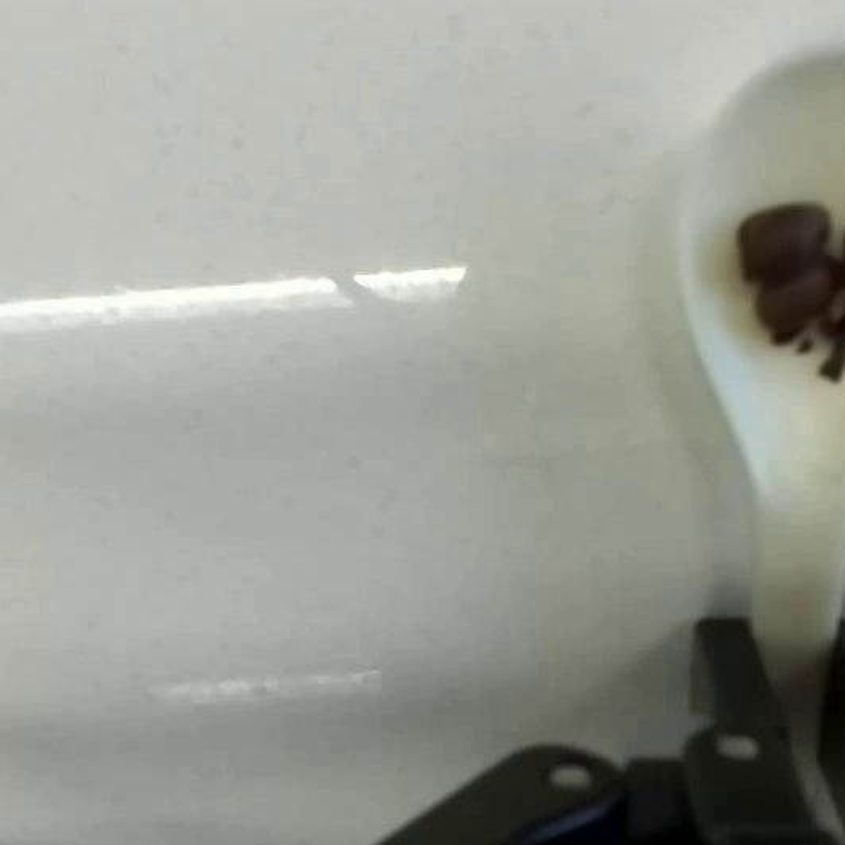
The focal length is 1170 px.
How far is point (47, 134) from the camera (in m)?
0.14
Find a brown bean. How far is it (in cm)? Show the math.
Pixel: (785, 234)
Endpoints: (738, 250), (828, 235)
Span in pixels = √((828 − 738)² + (250 − 235)²) = 91 px
Physical span ≈ 1.1 cm
Distance = focal length × physical span ÷ span in pixels = 1170 × 1.1 ÷ 91 = 14.1 cm
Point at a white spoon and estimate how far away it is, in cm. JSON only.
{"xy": [841, 133], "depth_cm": 14.0}
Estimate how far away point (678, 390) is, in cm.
15.8
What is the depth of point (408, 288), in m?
0.15
